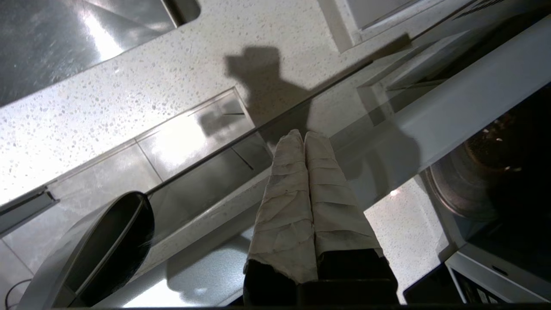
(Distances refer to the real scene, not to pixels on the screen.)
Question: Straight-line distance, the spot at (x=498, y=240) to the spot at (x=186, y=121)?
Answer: 51.4 cm

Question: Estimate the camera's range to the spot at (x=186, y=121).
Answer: 40.1 cm

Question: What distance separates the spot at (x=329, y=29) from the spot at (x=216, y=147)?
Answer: 24.4 cm

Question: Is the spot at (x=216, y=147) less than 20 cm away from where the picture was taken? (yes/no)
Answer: no

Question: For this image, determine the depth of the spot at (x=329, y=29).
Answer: 42.3 cm

